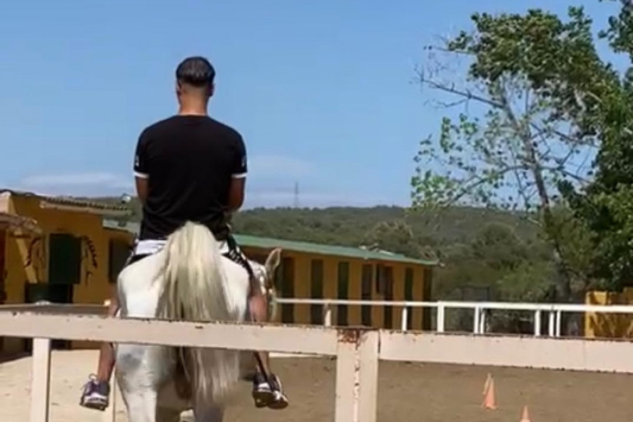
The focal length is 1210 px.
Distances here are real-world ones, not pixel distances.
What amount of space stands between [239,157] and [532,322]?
93.1 feet

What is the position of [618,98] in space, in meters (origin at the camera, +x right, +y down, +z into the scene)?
(6.19, -2.30, 24.81)

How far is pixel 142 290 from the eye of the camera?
509 centimetres

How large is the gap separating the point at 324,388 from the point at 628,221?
1016 centimetres

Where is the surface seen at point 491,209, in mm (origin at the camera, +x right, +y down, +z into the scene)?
(5008, -50, 34531)

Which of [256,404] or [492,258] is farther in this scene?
[492,258]

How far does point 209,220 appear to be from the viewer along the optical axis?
212 inches

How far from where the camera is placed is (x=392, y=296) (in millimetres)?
41719

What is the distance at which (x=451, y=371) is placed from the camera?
2033 centimetres

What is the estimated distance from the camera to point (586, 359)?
3.92 metres

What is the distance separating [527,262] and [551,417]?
40604mm

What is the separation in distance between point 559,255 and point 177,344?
1237 inches

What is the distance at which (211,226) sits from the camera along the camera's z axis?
5.36 meters

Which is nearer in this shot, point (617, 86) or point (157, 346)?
point (157, 346)

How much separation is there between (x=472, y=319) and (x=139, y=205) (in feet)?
96.6

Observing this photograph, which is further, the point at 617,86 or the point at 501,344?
the point at 617,86

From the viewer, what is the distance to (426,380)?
18.5 meters

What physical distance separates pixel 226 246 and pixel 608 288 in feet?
84.9

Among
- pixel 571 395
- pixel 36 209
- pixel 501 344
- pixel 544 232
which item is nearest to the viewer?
pixel 501 344

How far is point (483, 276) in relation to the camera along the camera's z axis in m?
59.3

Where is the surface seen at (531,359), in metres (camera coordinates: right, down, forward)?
(0.71, 0.49, 3.98)

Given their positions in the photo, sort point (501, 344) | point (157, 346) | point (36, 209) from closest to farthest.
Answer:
point (501, 344), point (157, 346), point (36, 209)

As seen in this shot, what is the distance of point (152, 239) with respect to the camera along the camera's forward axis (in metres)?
5.36
